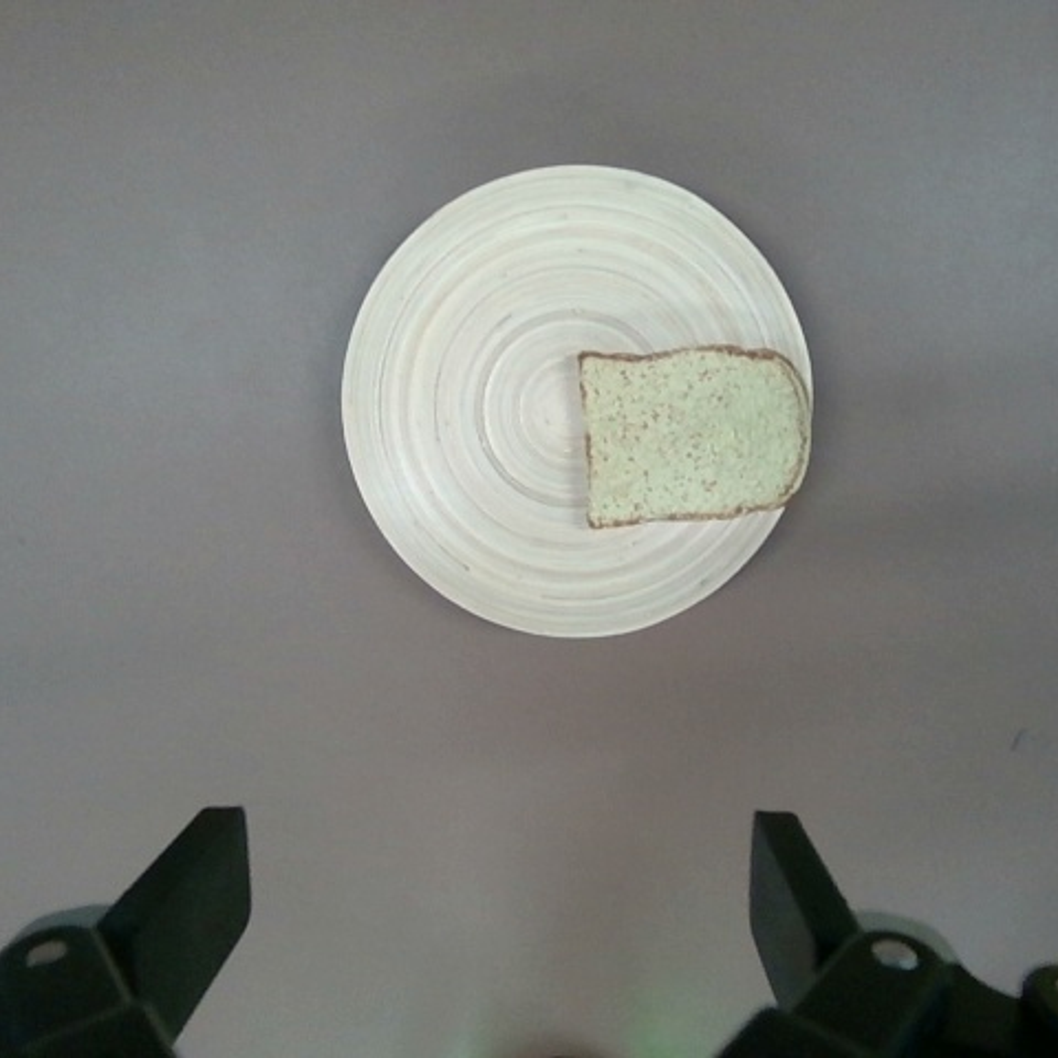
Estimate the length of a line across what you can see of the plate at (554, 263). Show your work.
Actual size ≈ 30.6 cm
Opposite edges: (517, 629), (625, 170)
Size in pixels = √((625 − 517)² + (629 − 170)²) = 472 px
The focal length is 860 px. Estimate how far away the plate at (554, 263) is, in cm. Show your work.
Distance from the camera = focal length × actual size / size in pixels = 860 × 30.6 / 472 = 55.8 cm
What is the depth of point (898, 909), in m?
0.659
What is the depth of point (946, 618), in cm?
61.0
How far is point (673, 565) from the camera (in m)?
0.582
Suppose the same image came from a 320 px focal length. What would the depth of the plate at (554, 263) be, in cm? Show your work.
Distance from the camera = focal length × actual size / size in pixels = 320 × 30.6 / 472 = 20.7 cm
